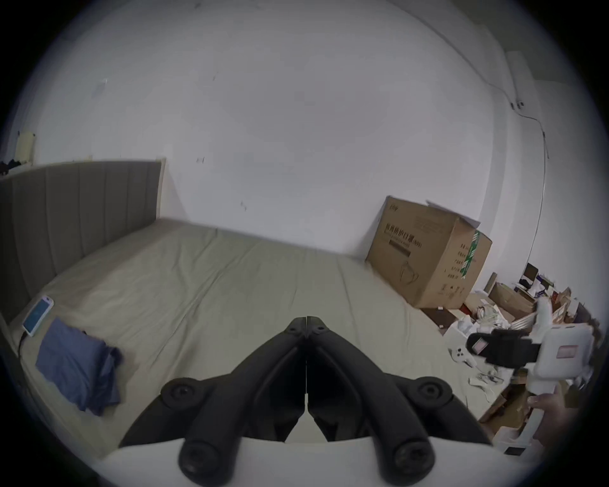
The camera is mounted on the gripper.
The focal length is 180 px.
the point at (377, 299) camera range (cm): 75
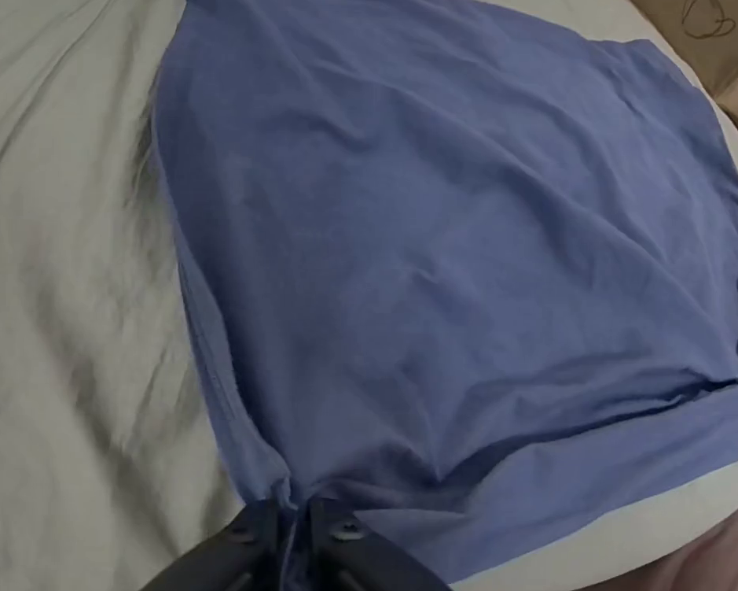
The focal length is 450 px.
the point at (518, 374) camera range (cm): 23
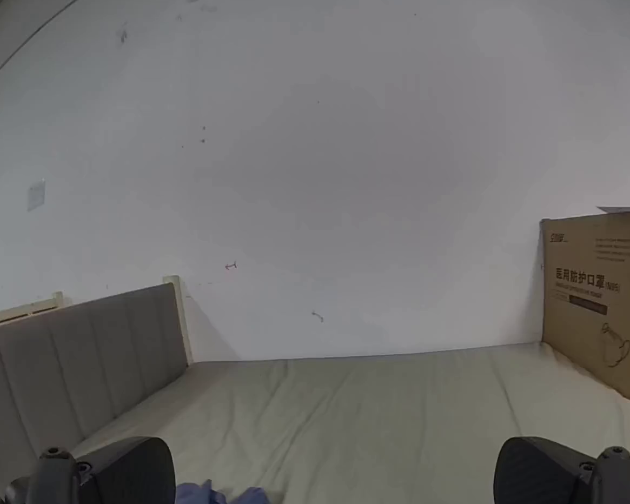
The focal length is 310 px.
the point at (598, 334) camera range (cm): 64
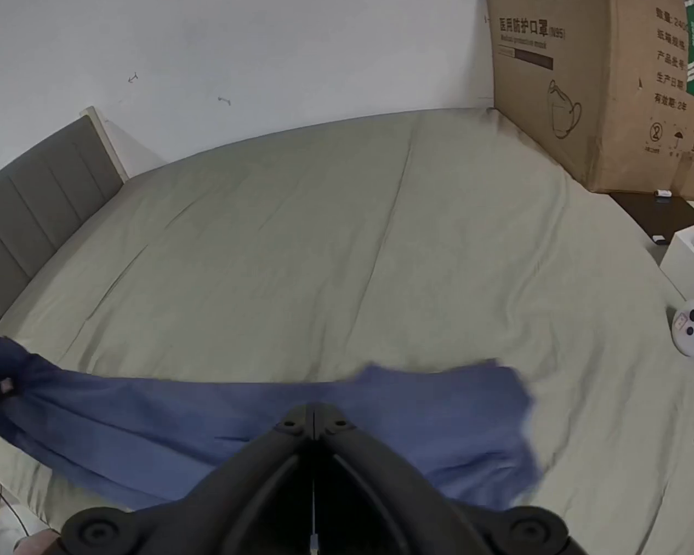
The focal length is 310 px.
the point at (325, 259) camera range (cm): 44
